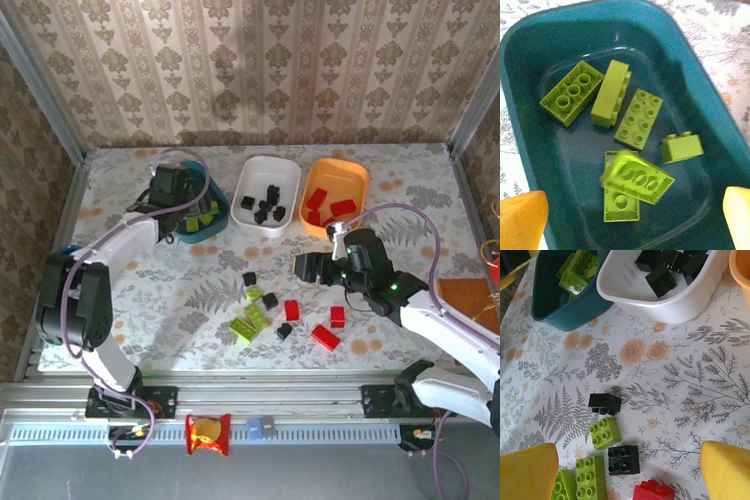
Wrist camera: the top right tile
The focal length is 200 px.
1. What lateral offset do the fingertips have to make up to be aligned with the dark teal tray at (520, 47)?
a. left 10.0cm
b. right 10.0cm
a.
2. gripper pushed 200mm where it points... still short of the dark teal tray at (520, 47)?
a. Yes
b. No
b.
